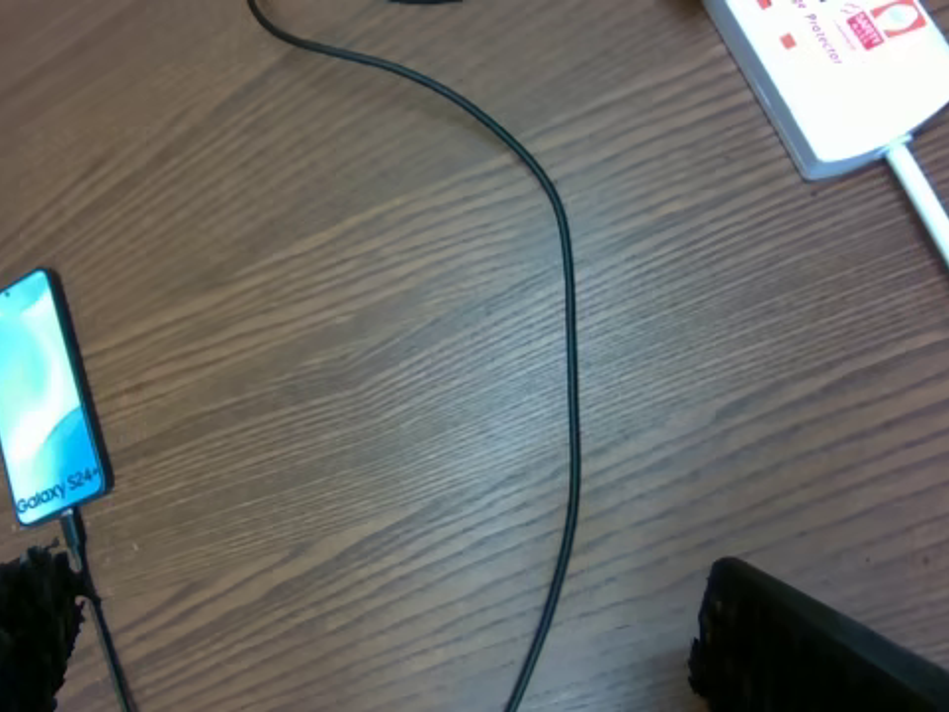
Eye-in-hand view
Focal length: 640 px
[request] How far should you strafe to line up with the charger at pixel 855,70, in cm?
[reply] Right: 19.3cm
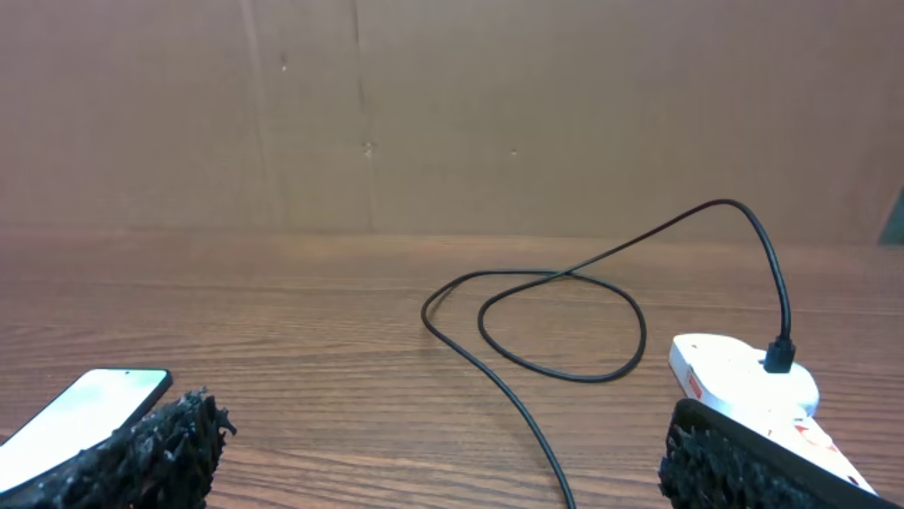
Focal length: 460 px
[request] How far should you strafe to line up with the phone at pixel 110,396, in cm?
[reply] Left: 26.2cm
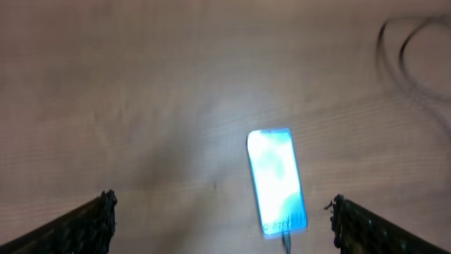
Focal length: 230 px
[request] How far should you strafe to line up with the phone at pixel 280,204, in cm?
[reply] Right: 8.7cm
